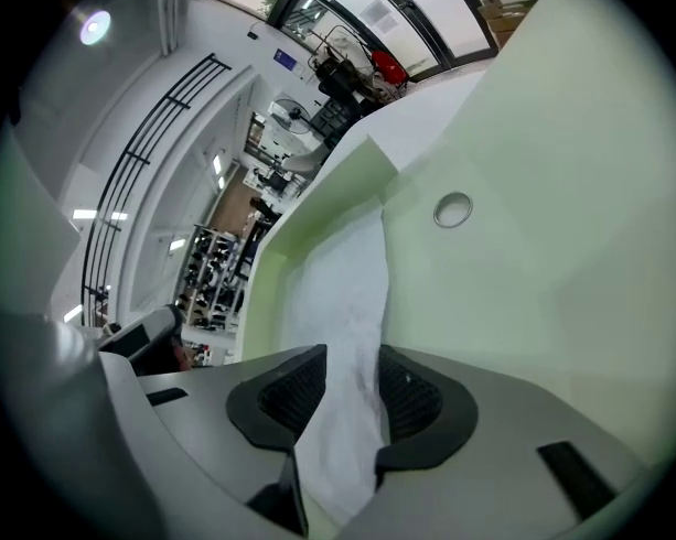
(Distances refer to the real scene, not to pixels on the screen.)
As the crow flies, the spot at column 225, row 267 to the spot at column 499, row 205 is 361 cm.
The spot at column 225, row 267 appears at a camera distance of 290 cm.
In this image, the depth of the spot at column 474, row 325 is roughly 7 cm.
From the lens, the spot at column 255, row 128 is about 431 cm away.
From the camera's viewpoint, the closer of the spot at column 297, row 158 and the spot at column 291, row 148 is the spot at column 297, row 158.
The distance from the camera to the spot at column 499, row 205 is 7 cm.
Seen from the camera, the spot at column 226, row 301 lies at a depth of 295 cm.
